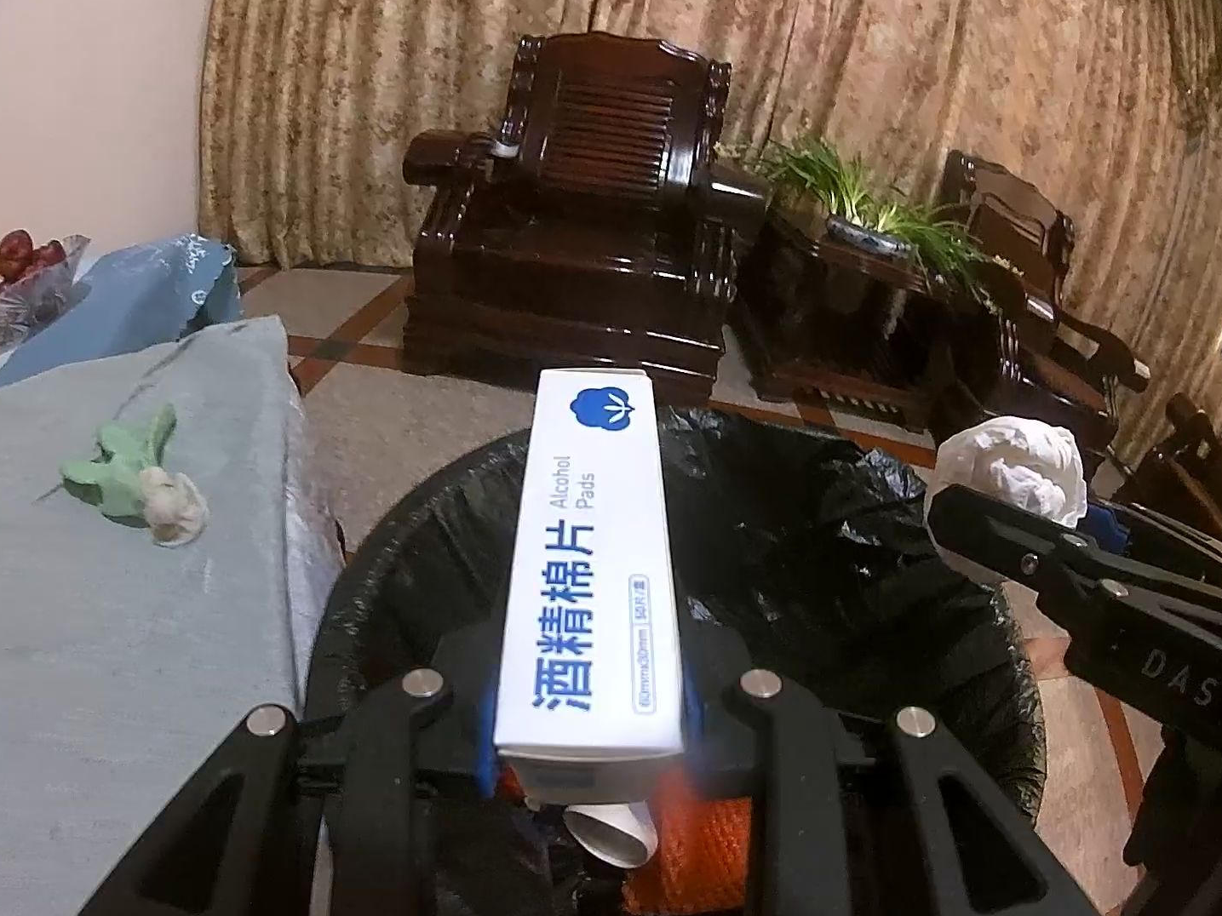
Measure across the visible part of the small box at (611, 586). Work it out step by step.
Physical size: about 3.0 cm
Opposite edges: (510, 586), (673, 586)
Size in the image = 673 - 510 = 163 px
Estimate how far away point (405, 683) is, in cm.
7.6
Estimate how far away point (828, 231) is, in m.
1.28
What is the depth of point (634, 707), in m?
0.08
